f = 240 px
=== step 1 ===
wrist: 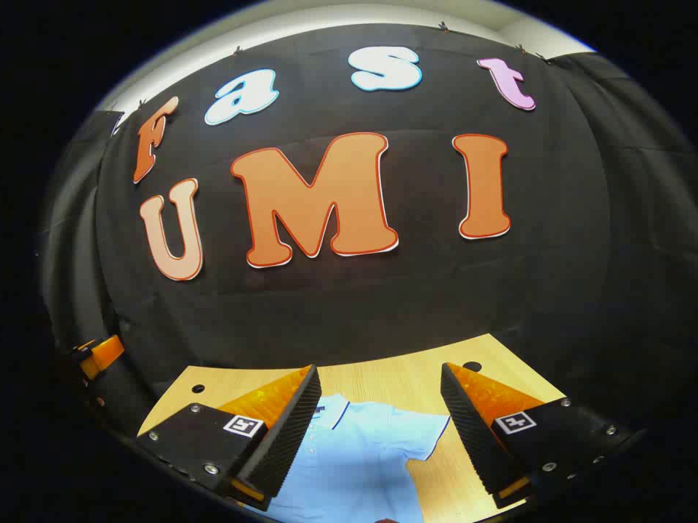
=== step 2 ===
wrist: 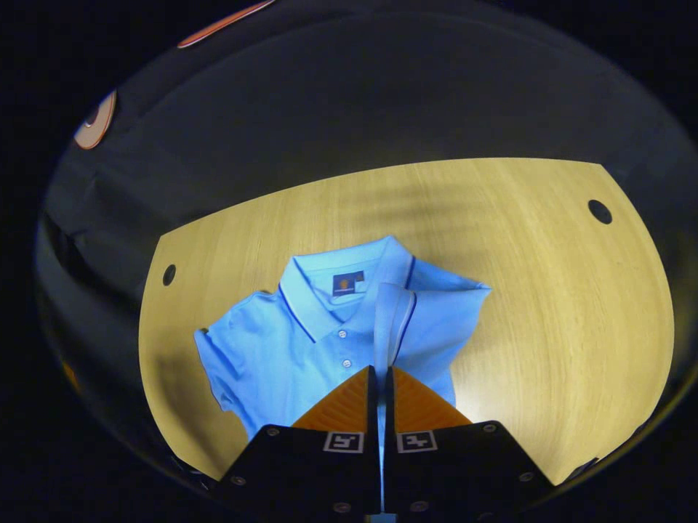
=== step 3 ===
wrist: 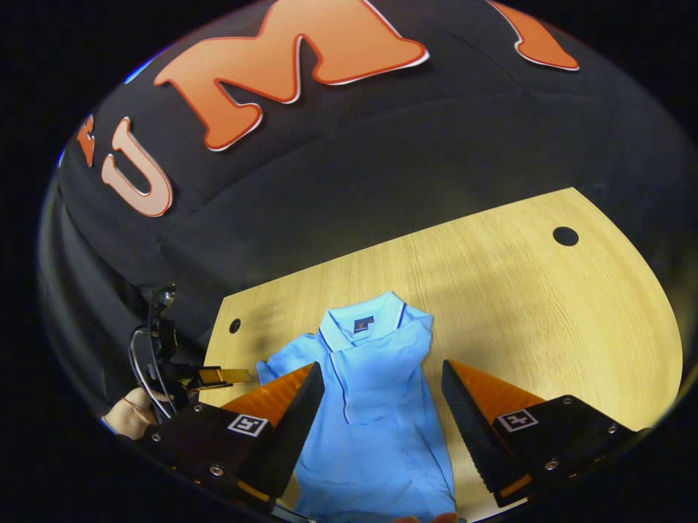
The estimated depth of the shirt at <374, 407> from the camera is 26.8 cm.
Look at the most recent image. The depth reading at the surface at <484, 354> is 26.5 cm.
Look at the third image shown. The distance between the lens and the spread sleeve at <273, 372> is 42.4 cm.
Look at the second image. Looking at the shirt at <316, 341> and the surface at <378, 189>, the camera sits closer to the shirt at <316, 341>.
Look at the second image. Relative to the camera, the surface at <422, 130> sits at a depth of 26.4 cm.
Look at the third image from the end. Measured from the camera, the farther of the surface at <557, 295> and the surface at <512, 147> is the surface at <557, 295>.
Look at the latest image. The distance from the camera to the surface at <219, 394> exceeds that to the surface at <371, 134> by 16.3 cm.
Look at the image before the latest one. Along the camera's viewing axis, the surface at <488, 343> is 19.9 cm out.
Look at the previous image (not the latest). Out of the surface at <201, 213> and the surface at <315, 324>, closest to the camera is the surface at <315, 324>.
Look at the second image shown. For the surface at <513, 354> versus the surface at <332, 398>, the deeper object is the surface at <513, 354>.
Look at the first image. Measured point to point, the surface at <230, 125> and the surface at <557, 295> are 115.7 cm apart.
